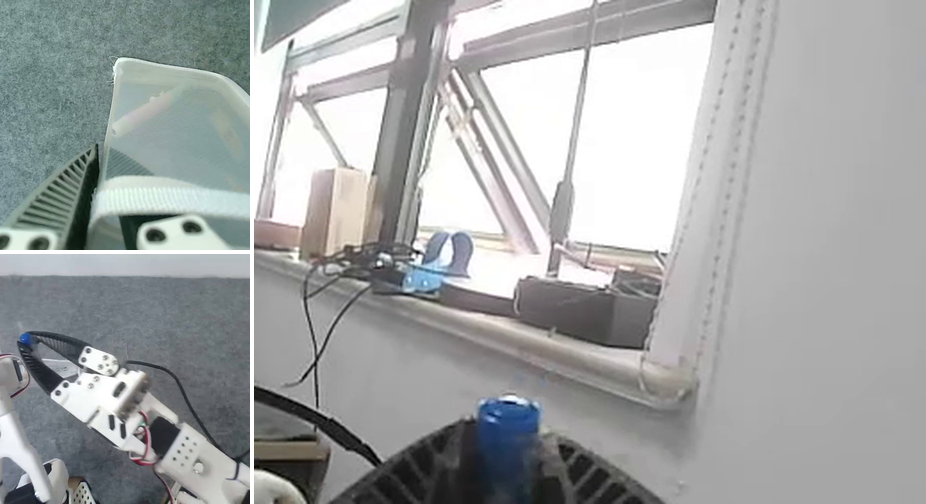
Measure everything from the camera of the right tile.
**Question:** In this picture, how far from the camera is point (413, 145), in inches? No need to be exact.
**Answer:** 70in.

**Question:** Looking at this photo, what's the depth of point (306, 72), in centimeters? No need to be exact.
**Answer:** 248cm.

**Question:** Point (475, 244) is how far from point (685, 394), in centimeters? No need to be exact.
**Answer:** 86cm.

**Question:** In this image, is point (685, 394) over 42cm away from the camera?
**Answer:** Yes.

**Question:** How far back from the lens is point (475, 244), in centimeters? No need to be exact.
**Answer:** 147cm.

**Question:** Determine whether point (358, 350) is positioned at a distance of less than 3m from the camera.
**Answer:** Yes.

